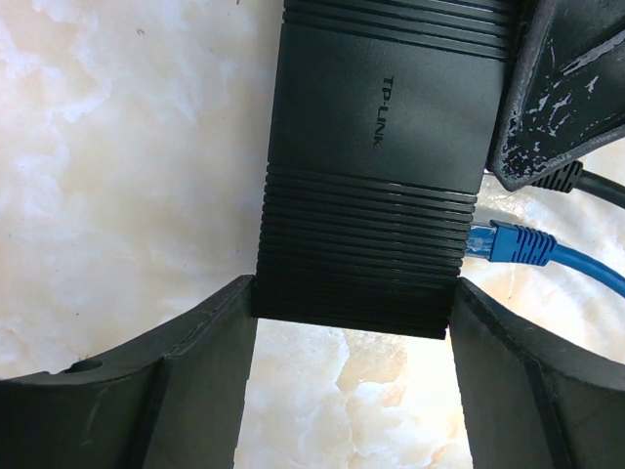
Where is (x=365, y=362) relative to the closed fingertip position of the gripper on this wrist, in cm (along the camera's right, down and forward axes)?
(0.8, 3.4, 2.6)

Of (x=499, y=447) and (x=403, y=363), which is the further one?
(x=403, y=363)

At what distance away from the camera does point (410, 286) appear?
133mm

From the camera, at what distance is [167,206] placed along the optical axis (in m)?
0.158

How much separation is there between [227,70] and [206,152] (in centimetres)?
2.9

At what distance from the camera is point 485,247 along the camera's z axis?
13.8 cm

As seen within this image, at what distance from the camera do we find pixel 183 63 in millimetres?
143

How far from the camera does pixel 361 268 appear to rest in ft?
0.433

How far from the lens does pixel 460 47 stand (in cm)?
11.4

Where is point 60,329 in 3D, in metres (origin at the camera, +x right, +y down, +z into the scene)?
(-0.098, 0.037, 0.173)

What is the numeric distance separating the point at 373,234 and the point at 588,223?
9.2cm

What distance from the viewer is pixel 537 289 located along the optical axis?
0.163 meters

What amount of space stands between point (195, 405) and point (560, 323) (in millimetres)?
149

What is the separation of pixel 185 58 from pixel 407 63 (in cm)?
7.4

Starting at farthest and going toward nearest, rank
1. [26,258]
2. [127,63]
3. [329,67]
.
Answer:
[26,258] > [127,63] > [329,67]

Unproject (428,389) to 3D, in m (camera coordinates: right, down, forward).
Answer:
(0.050, 0.067, 0.178)

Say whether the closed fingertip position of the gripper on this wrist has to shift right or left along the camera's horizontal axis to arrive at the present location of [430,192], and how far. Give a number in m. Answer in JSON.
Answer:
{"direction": "right", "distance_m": 0.022}

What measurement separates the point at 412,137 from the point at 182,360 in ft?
0.276

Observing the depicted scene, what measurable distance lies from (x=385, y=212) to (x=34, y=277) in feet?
0.440

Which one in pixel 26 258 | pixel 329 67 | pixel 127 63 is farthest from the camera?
pixel 26 258

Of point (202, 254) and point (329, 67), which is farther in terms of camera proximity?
point (202, 254)

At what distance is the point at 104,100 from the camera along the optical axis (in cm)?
14.7

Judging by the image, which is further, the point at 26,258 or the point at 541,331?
the point at 26,258

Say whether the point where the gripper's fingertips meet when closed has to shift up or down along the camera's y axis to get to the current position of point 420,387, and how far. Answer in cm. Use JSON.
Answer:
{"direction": "down", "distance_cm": 4.6}

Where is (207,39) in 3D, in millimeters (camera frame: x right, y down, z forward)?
(-34, -64, 141)

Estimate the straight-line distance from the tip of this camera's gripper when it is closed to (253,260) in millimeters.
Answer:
40

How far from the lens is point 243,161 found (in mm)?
152
